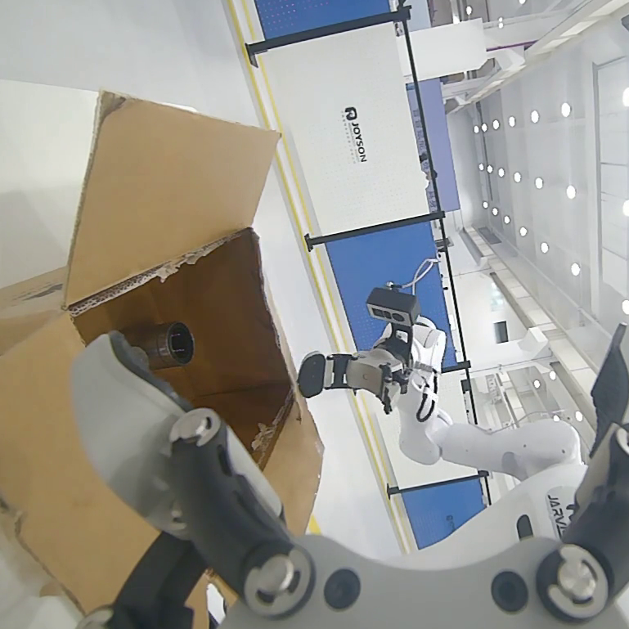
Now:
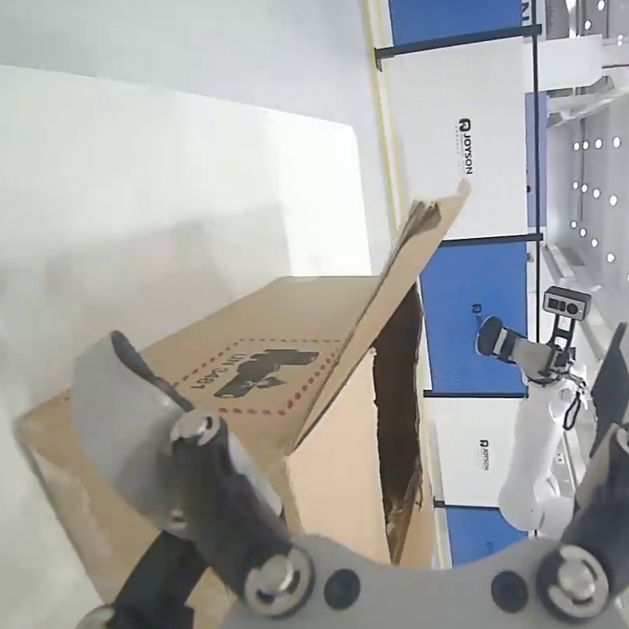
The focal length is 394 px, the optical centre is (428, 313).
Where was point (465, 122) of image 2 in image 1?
[350, 110]
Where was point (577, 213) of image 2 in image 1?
[487, 194]
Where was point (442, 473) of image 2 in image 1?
[392, 461]
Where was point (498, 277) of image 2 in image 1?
[412, 260]
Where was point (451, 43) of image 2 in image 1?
[327, 34]
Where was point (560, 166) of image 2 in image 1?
[465, 150]
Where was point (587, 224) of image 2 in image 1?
[498, 203]
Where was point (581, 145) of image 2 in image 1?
[480, 128]
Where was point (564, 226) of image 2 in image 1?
[477, 208]
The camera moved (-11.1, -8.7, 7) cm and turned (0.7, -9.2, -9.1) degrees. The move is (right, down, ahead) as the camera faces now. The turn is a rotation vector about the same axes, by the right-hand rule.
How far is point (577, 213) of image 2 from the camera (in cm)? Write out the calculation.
Match in image 1: (487, 194)
Lens distortion: small
With the camera's turn undone = (487, 194) rotated by (-0.7, 9.2, 9.1) degrees = (572, 211)
Disparity in x = 572 - 577 = -5 px, too small to triangulate
Depth by eye ~ 824.0 cm
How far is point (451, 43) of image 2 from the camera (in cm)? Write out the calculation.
Match in image 1: (327, 34)
Lens distortion: too large to triangulate
Depth by eye ~ 263.2 cm
